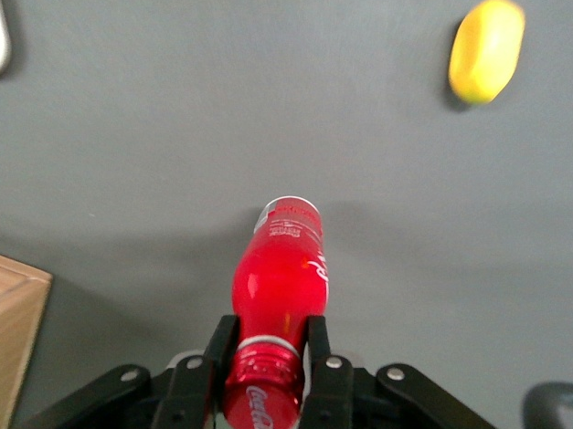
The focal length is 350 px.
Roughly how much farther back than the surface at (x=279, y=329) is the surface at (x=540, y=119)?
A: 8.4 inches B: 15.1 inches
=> A: 8.4 inches
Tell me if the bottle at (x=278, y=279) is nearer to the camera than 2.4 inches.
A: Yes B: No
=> B: No
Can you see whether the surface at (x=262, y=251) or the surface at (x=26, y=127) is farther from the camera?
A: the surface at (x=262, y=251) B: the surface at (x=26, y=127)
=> B: the surface at (x=26, y=127)
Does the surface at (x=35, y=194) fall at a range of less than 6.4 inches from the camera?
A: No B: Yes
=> A: No
